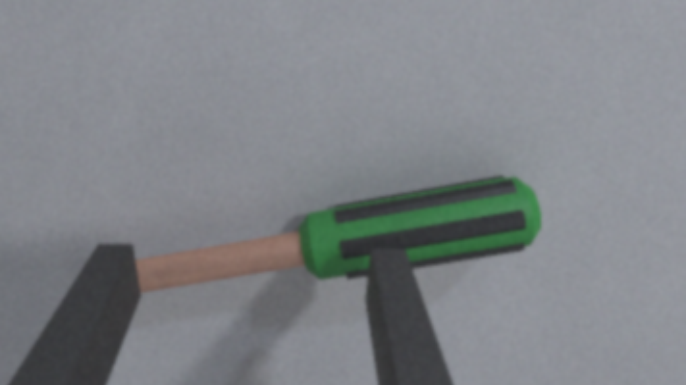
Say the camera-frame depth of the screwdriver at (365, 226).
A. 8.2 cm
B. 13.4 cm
B.
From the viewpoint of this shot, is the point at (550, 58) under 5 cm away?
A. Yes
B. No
B.
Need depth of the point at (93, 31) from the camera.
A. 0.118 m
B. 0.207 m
A.
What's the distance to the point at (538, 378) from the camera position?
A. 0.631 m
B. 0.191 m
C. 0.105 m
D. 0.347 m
B.
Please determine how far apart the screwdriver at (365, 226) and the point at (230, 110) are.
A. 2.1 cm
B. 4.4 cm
B.
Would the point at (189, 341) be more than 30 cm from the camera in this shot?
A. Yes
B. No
B.
